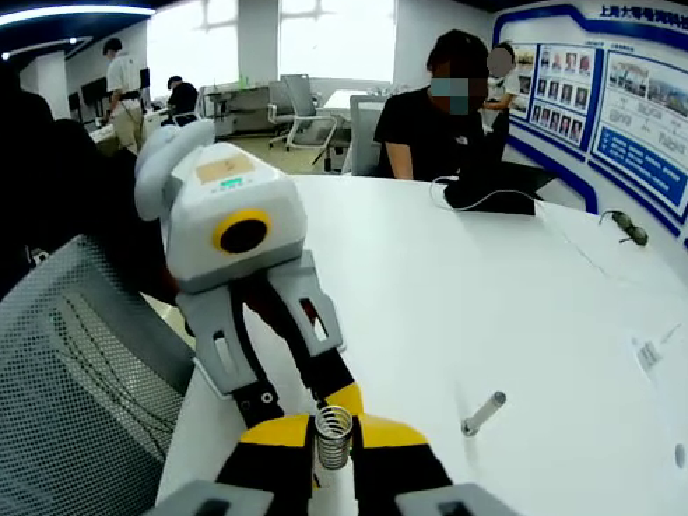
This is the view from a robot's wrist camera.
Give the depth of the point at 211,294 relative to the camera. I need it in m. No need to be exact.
0.15 meters.
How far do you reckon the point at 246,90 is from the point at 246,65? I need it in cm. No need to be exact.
49 centimeters.
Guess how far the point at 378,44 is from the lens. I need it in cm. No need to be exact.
341 centimeters.
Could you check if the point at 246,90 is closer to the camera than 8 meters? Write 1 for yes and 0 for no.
1
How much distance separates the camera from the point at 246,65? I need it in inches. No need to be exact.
140 inches.
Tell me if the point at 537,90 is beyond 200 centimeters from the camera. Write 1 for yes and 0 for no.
1
